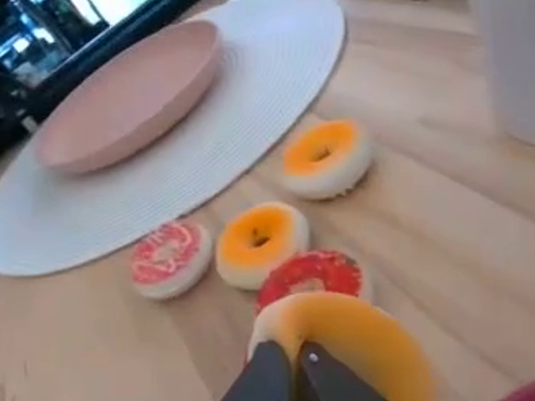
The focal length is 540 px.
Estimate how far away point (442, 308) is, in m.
0.201
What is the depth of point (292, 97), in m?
0.359
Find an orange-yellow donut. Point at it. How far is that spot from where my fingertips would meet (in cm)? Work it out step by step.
Where the fingertips would meet: at (288, 368), depth ≈ 10.9 cm
Orange-yellow donut: at (264, 238), depth ≈ 26.0 cm
Ahead = object depth − fingertip depth = 26.0 − 10.9 = 15.1 cm
Right of the fingertips ≈ 0.3 cm
Down from the fingertips ≈ -3.8 cm
Total distance = √(ahead² + right² + down²) = √(15.1² + 0.3² + (-3.8)²) = 15.6 cm
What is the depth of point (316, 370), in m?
0.090
